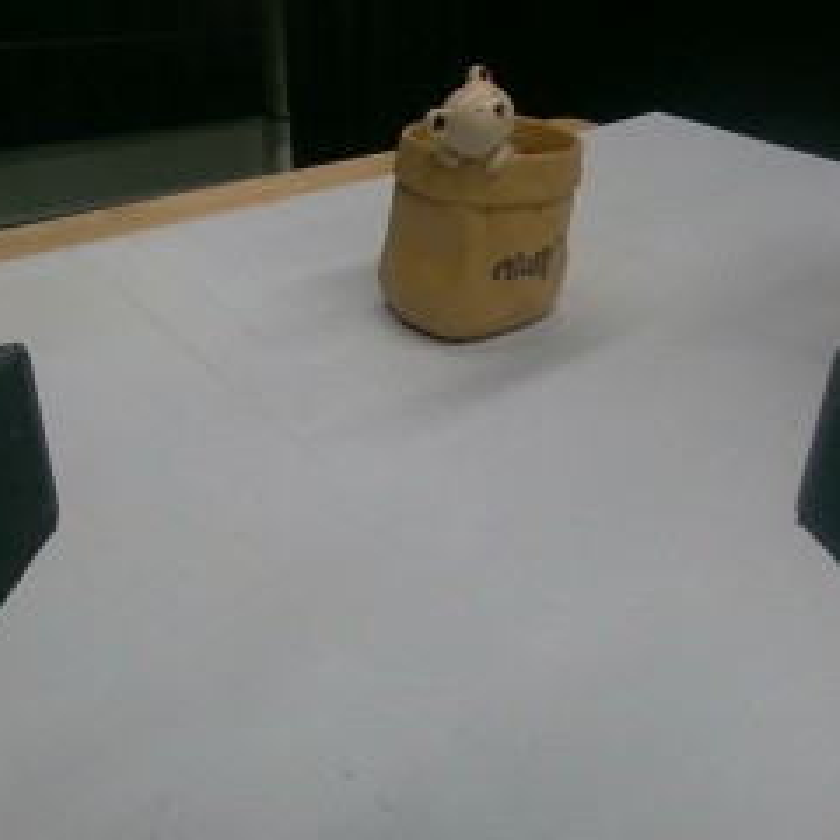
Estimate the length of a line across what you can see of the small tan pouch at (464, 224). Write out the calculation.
Real size ≈ 7.2 cm
Opposite edges: (394, 214), (564, 240)
Size in pixels = √((564 - 394)² + (240 - 214)²) = 172 px
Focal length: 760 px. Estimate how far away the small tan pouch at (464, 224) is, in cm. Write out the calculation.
Depth = focal length · real size / size in pixels = 760 · 7.2 / 172 = 31.8 cm
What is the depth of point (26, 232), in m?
0.463
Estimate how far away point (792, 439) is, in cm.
27.7
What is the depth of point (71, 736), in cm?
17.1
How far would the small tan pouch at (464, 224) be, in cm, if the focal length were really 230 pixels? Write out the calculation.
Depth = focal length · real size / size in pixels = 230 · 7.2 / 172 = 9.6 cm
